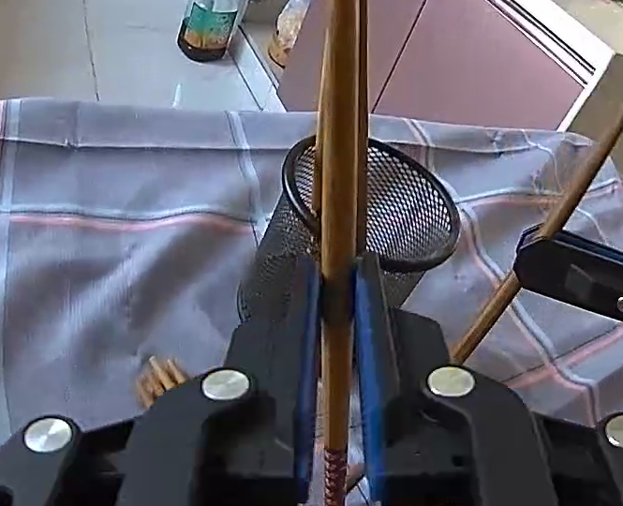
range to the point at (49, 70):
149 centimetres
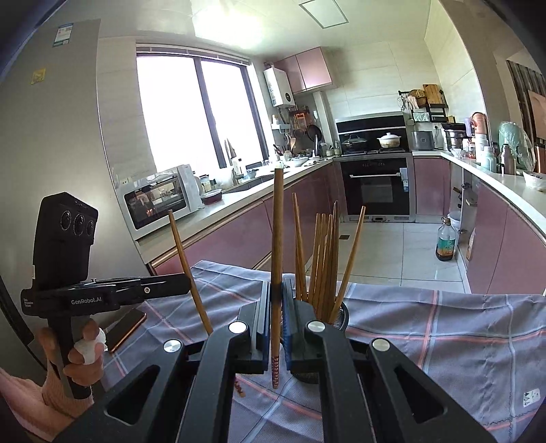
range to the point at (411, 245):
161 centimetres
